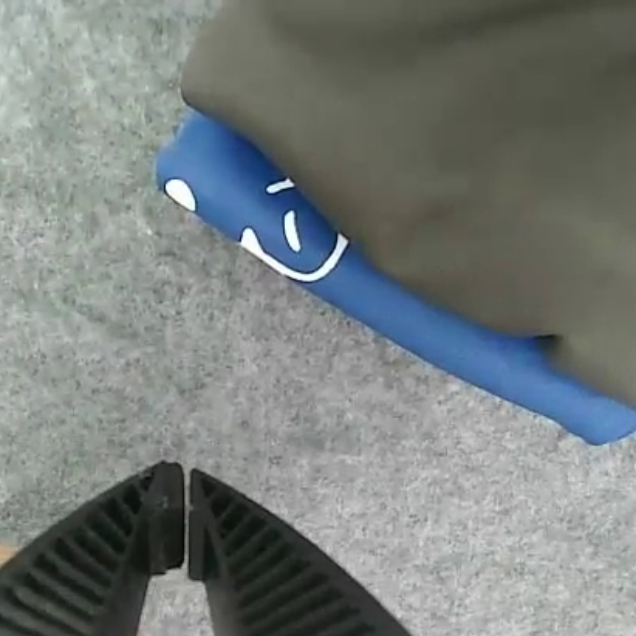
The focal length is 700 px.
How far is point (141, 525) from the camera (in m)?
0.11
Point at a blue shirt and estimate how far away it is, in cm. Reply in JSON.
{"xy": [423, 324], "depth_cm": 18.1}
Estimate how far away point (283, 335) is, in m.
0.24
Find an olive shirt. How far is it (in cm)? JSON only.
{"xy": [469, 170], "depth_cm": 15.3}
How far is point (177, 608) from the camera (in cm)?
26.5
